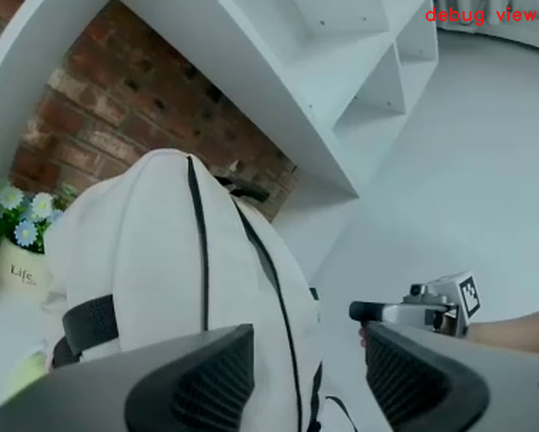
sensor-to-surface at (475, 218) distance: 58.9 centimetres
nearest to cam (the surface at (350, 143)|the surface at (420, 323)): The surface at (420, 323)
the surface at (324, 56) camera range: 43.9 centimetres
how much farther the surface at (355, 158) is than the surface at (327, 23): 18.0 centimetres
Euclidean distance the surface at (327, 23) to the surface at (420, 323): 68.4 centimetres
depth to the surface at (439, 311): 20.0 centimetres
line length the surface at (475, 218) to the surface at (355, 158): 54.2 centimetres
